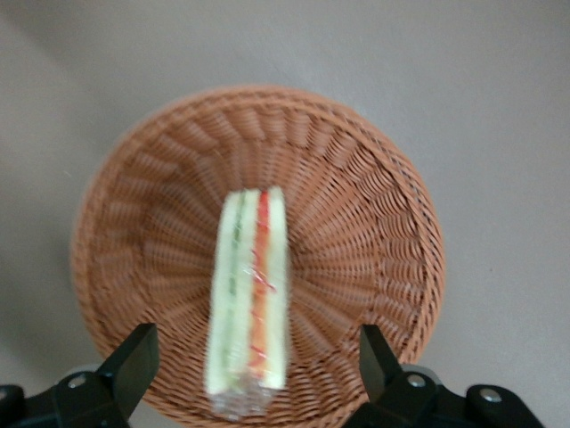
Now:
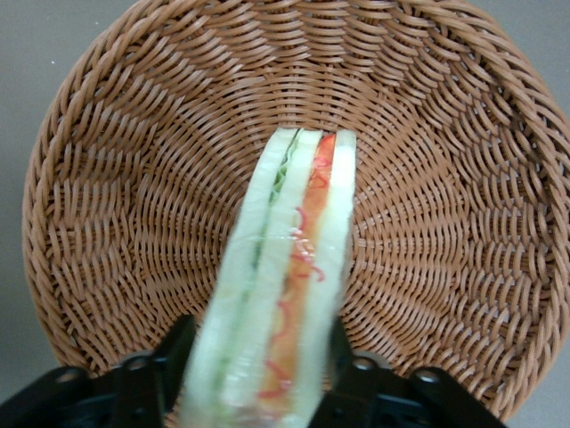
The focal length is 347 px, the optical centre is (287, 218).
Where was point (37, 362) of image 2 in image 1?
hidden
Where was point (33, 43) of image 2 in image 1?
[52, 163]
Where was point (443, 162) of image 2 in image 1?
[350, 190]
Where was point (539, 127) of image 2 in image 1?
[390, 165]
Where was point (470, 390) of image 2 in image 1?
[395, 341]
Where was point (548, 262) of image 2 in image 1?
[421, 248]
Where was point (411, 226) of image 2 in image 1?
[341, 237]
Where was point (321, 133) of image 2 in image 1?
[258, 192]
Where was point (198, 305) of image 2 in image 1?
[203, 321]
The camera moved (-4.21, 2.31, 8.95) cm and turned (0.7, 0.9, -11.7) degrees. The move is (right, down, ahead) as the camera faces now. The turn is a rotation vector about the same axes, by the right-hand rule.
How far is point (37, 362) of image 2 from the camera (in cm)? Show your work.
In image 1: hidden, so can't triangulate
Depth ≈ 25.6 cm
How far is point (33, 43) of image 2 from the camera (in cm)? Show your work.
In image 1: (52, 163)
Lens distortion: small
Without the rotation = (52, 163) rotated by (-0.7, -0.9, 11.7) degrees = (60, 119)
Shift in y = 119 − 43 = 76 px
Pixels from centre = 119 − 218 = -99 px
Depth = (focal length × move down − pixels from centre × move ahead) ÷ shift = (347 × 2.31 − (-99) × 8.95) ÷ 76 = (801.57 − (-886.05)) ÷ 76 = 1687.62 ÷ 76 = 22.2 cm
